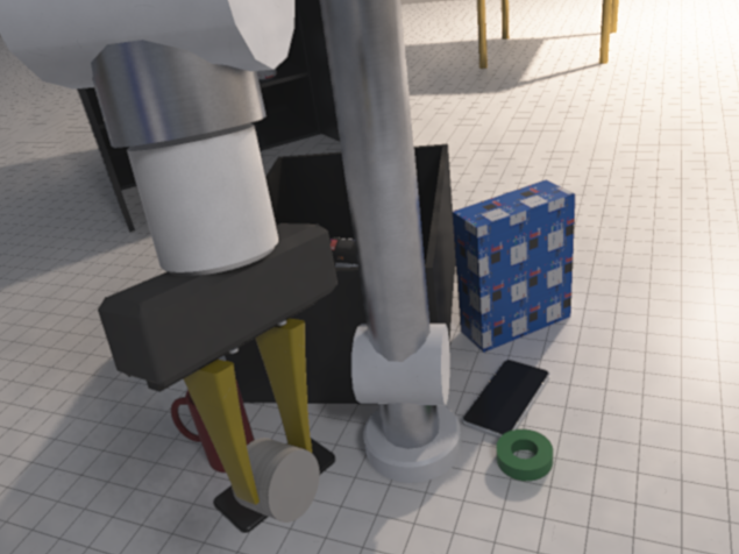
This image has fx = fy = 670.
(1) Are the camera and the box at (514, 263) separated by more than 230 cm? Yes or no?
Solution: No.
(2) What's the distance from my viewpoint to pixel (562, 289), in centimetres?
Solution: The depth is 101.1 cm.
(3) what is distance of the cylinder at (282, 478) to the camera
In centimetres, please.
Solution: About 35.2 cm from the camera.
(4) whats closer to the camera pixel (349, 175) or the phone at (506, 398)
Solution: That would be pixel (349, 175).
(5) What is the distance between the camera and pixel (718, 104), in centimetres?
Solution: The depth is 171.7 cm.
(6) Which would the camera see as farther away: pixel (485, 290) or pixel (141, 161)?
Solution: Pixel (485, 290) is farther.
(7) Depth check: which is nearer the camera, pixel (77, 25) or pixel (219, 311)?
Solution: Pixel (77, 25) is closer.
(8) How far is the box at (514, 263) away from the cylinder at (282, 478), in centimetres?
Solution: Estimated: 65.7 cm.
